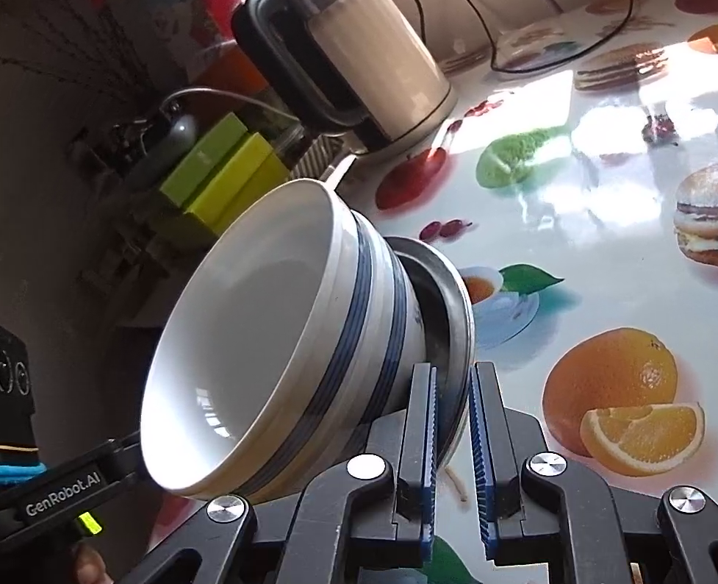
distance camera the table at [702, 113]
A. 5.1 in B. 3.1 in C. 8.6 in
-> C
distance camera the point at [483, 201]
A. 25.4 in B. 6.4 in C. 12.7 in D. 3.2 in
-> C
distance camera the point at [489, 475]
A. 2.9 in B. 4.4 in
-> A
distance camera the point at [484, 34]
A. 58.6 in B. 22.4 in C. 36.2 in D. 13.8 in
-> B
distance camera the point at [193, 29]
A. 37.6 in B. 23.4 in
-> B
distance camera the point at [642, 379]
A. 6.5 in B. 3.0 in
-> A
